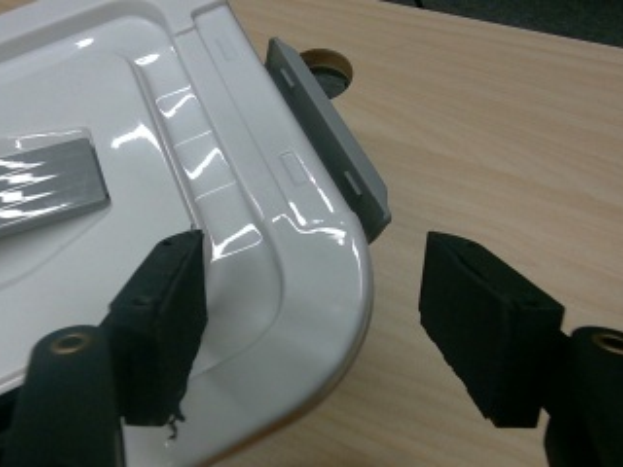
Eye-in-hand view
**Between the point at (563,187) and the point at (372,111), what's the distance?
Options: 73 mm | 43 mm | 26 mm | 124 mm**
124 mm

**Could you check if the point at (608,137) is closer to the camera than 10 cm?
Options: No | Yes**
No

